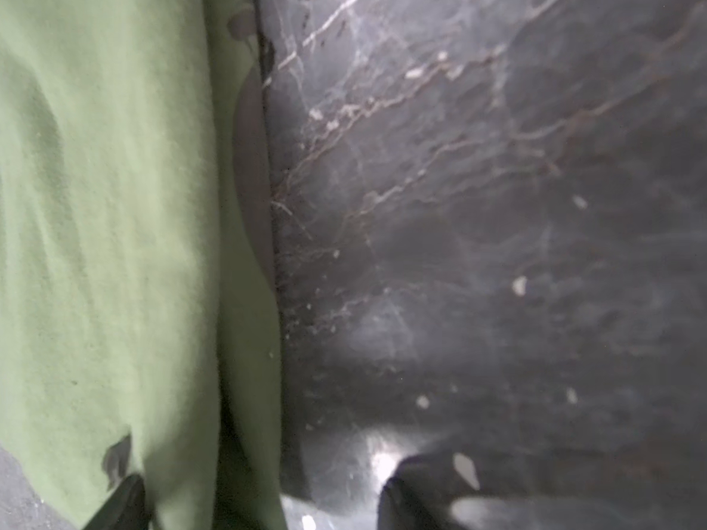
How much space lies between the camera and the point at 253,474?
10.5 centimetres

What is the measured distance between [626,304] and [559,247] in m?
0.012

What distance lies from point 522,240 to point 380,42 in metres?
0.047

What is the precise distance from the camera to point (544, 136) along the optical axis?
0.077m

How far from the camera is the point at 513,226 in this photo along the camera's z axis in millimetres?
81

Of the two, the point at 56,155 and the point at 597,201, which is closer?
the point at 597,201

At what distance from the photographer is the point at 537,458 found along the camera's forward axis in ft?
0.277

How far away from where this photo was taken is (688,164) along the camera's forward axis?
0.231 ft

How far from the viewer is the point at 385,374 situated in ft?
0.315

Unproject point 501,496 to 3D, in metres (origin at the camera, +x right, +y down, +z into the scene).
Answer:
(0.028, 0.043, 0.088)

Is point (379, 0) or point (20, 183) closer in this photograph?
point (379, 0)

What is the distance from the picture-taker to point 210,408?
93mm

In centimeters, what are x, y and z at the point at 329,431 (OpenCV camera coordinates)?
(-0.7, 4.1, 10.6)

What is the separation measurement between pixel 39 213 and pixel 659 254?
0.152 metres

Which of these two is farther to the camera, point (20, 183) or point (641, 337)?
point (20, 183)

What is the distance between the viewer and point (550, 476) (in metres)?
0.084

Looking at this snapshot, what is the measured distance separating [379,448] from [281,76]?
3.46 inches

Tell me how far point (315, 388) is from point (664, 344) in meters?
0.068

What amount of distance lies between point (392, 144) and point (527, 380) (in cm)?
5.0

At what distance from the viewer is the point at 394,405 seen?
96 millimetres

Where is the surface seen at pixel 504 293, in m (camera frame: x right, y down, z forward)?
(0.027, 0.005, 0.083)
